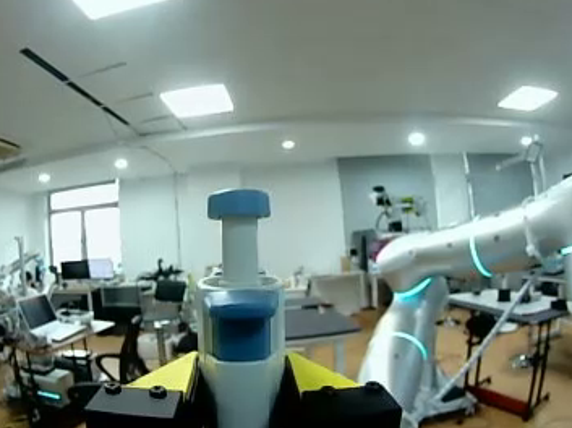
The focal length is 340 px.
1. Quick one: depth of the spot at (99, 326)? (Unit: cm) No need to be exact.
210 cm
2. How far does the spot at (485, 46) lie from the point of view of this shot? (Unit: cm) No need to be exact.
229 cm
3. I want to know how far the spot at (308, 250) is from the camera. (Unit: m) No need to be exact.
5.28 m
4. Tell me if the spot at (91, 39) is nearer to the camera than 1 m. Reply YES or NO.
NO
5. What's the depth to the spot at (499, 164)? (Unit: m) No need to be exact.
5.23 m
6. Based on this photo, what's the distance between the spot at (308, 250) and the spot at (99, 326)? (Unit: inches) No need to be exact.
141 in
